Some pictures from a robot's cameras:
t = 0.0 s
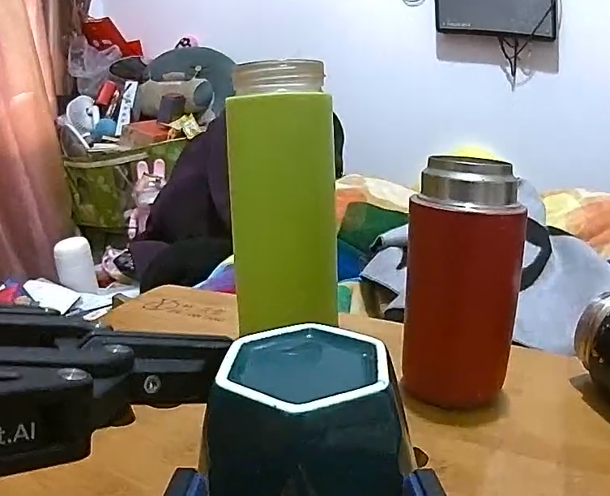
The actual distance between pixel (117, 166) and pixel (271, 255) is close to 1.67 m.
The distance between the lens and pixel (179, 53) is 1.97 m.
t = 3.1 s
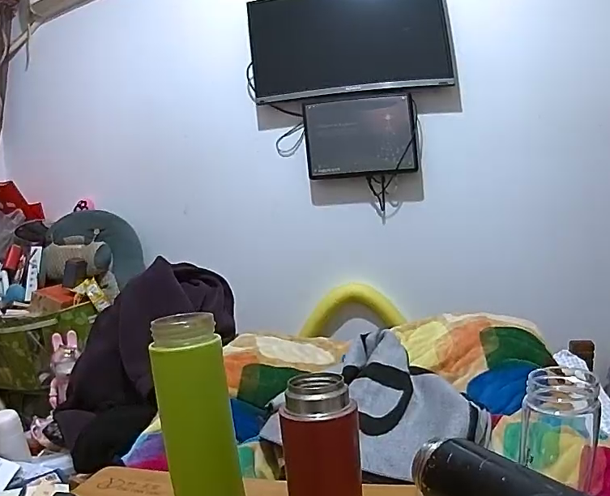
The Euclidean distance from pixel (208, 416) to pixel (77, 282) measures 1.73 m.
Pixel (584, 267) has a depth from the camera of 1.70 m.
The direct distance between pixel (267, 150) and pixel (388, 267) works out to 0.65 m.
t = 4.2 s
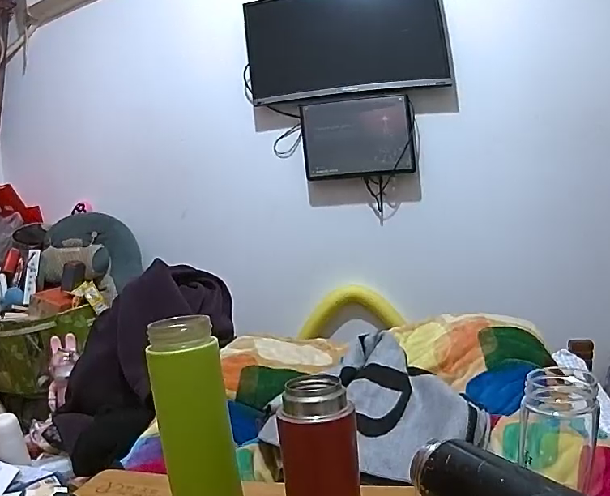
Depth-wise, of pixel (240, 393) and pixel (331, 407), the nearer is pixel (331, 407).
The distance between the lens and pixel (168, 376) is 0.38 m.
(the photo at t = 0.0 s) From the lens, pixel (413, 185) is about 1.83 m away.
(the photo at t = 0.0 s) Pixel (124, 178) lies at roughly 1.78 m from the camera.
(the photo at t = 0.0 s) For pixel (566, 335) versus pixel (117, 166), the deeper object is pixel (117, 166).
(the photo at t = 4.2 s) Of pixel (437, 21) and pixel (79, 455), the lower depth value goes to pixel (79, 455).
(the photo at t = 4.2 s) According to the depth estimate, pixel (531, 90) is 1.69 m from the camera.
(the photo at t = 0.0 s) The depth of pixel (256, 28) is 1.89 m.
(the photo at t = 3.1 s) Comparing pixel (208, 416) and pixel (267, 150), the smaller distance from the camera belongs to pixel (208, 416).
